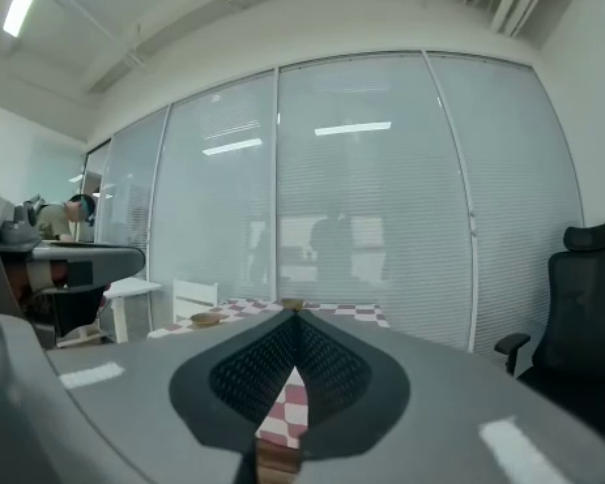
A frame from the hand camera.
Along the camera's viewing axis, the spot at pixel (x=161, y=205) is 49.8 in out.
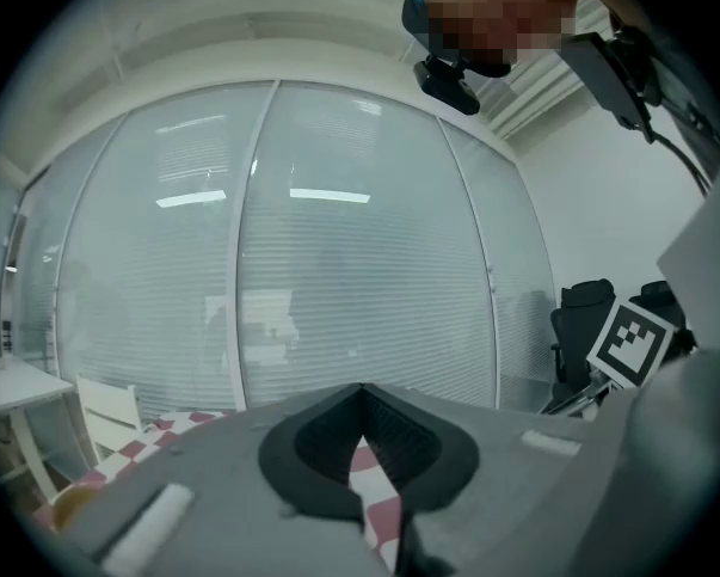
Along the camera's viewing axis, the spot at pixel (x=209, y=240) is 17.7 in out.
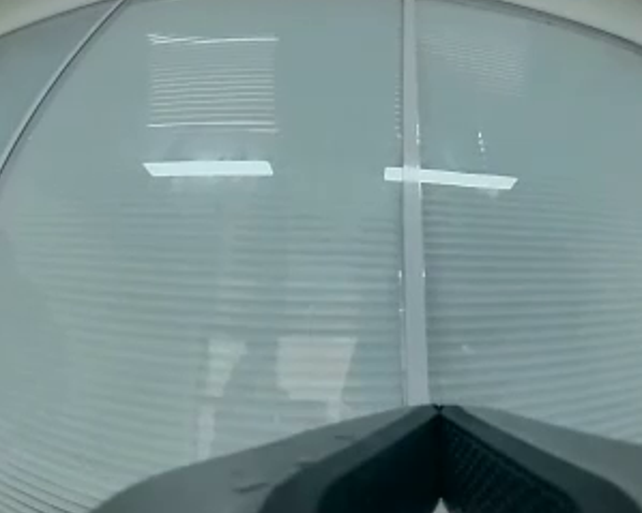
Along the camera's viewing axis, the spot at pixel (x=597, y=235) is 19.0 in out.
